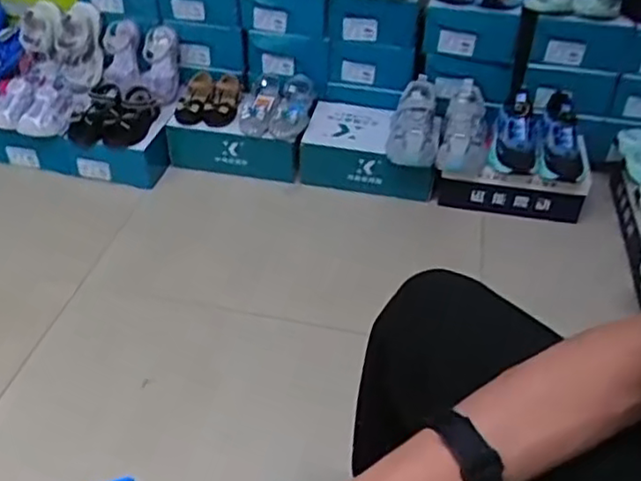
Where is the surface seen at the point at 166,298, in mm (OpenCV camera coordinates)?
(-306, 114, 1313)

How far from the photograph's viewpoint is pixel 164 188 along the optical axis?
5.156ft

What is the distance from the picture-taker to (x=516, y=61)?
1497 mm

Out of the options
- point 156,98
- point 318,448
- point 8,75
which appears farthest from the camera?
point 8,75

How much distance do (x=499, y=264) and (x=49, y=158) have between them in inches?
45.62

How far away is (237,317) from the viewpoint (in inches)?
51.63

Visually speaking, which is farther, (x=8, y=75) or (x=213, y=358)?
(x=8, y=75)

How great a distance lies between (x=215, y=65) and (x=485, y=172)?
2.433 feet

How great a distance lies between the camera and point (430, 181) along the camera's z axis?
1.505 meters

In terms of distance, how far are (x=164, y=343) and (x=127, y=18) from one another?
0.908 metres

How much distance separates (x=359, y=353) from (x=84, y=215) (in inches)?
24.66

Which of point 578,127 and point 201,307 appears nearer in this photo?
point 201,307

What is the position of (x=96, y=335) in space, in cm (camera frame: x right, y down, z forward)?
(-47.6, 20.2, 141.1)

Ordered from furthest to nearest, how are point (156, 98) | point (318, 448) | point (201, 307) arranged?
point (156, 98)
point (318, 448)
point (201, 307)

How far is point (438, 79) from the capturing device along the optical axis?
1.541 m

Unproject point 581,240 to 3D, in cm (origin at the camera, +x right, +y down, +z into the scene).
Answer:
(62.3, -0.1, 157.2)

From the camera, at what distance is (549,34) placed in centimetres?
144.2

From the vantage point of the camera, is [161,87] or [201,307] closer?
[201,307]

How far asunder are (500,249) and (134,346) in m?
0.891

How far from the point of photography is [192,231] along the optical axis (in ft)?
5.362

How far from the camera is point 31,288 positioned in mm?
1398

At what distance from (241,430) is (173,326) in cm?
29.6

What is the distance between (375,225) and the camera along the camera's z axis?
1614mm
